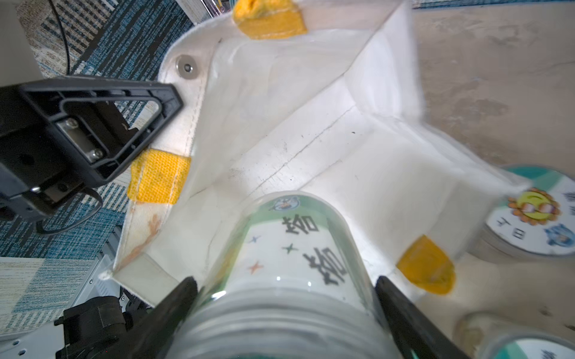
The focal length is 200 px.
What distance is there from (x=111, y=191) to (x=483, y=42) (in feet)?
2.81

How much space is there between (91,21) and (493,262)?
779mm

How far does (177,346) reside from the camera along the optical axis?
63 millimetres

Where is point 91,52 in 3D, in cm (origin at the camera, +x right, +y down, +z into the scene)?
(-41.7, -25.2, 43.6)

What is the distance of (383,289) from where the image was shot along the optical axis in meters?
0.09

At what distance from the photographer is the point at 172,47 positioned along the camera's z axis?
0.13 meters

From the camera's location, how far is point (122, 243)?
0.16 meters

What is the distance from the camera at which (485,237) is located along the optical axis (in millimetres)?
193

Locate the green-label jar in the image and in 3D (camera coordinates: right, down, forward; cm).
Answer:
(292,258), at (0.3, 2.8, 7.6)

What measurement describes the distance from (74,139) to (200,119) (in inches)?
3.09

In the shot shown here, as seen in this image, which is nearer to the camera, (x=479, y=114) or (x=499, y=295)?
(x=499, y=295)

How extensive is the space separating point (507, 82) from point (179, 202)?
1.517 ft

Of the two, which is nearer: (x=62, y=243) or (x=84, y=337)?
(x=84, y=337)

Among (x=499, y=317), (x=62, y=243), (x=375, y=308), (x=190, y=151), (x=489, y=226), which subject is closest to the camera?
(x=375, y=308)

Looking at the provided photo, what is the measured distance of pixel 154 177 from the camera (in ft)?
0.53

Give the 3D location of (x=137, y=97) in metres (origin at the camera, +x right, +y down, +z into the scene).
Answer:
(-0.101, -0.051, 0.138)

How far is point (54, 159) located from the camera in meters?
0.13

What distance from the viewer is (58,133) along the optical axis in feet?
0.42
